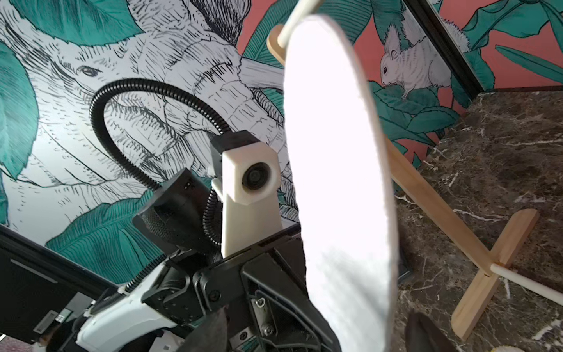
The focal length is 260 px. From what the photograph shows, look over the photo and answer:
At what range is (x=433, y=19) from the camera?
0.618m

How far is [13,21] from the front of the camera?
0.560 metres

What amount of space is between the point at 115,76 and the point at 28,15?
0.163 m

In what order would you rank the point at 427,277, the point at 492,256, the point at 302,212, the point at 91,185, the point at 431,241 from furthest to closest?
the point at 91,185, the point at 431,241, the point at 427,277, the point at 492,256, the point at 302,212

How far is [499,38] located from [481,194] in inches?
13.08

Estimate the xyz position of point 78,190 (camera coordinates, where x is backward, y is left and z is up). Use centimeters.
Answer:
(-65.7, 45.4, -3.0)

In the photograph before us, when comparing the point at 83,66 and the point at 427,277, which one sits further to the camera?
the point at 83,66

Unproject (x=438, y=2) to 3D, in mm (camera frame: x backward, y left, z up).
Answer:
(-582, -377, 387)

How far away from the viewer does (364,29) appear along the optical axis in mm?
631

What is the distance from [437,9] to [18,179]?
3.345 feet

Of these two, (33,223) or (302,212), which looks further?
(33,223)

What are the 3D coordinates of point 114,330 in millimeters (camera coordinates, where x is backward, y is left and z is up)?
(-321, 184, -162)

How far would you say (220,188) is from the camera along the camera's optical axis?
0.550ft

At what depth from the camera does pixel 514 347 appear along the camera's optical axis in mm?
309

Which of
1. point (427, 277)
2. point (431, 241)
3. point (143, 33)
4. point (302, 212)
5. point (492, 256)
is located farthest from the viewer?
point (143, 33)

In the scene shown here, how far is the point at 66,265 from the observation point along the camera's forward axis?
686 millimetres

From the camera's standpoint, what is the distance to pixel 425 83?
0.681 meters

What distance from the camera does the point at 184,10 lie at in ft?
1.904

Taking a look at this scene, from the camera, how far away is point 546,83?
0.503 meters

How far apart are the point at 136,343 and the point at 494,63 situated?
856 millimetres

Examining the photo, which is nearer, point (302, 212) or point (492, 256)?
point (302, 212)

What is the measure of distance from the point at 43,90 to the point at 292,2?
546mm

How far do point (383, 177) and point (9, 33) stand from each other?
77.3 cm
